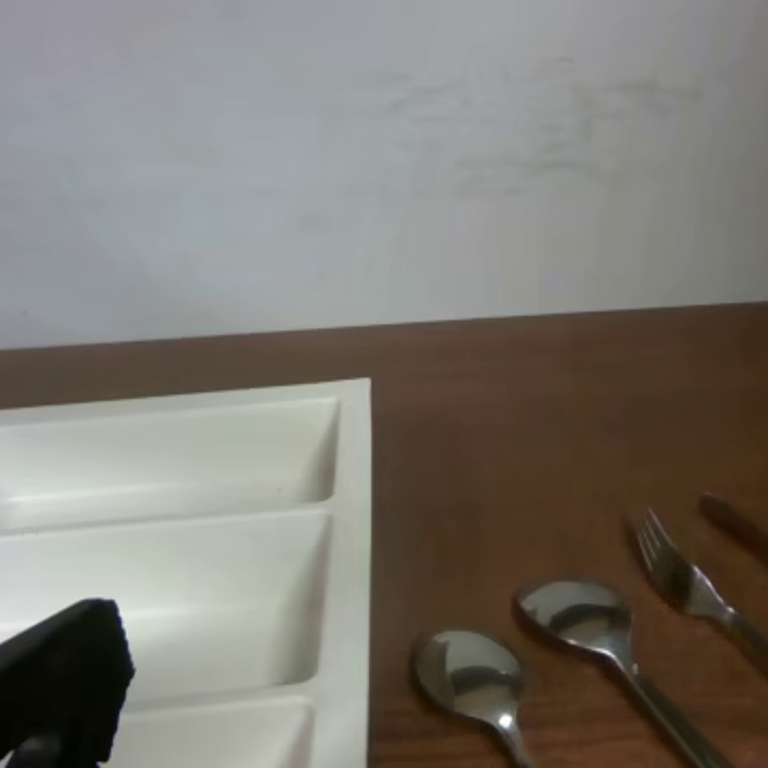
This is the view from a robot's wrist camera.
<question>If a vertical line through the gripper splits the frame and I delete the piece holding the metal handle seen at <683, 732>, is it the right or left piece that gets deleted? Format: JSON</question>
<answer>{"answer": "right"}</answer>
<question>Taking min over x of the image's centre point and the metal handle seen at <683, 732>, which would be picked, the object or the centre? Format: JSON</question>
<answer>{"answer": "the centre"}</answer>
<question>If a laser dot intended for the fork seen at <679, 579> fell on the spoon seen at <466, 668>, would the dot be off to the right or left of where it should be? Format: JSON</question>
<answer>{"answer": "left"}</answer>
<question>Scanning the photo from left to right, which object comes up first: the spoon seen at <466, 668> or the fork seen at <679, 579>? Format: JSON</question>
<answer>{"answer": "the spoon"}</answer>
